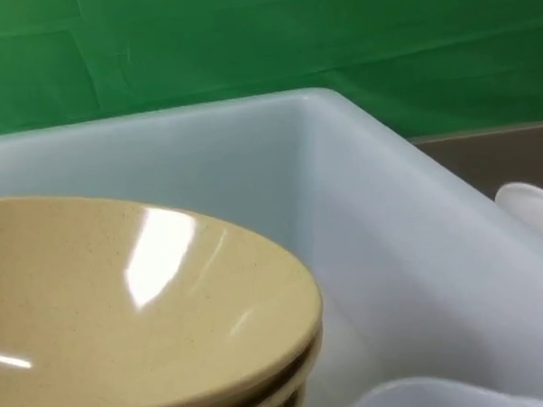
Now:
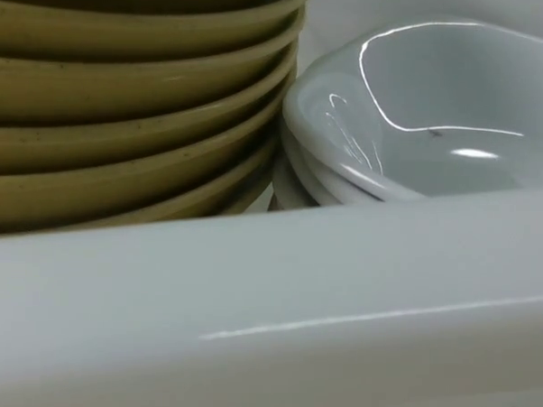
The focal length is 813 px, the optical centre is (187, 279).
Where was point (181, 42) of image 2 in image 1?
out of view
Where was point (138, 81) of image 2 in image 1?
out of view
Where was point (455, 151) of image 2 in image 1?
out of view
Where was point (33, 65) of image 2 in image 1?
out of view
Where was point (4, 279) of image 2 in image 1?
out of view
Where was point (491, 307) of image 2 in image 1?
out of view
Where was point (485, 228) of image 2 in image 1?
out of view
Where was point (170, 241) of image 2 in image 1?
out of view
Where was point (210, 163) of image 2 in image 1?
out of view
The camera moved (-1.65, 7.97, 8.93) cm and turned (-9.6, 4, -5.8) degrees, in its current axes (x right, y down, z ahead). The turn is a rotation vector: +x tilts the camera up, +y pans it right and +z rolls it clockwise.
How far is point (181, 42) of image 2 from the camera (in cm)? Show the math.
Same point in image 1: out of view, so can't triangulate
Depth ~ 18.2 cm
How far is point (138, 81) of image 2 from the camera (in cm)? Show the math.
Same point in image 1: out of view, so can't triangulate
Depth ~ 17.9 cm
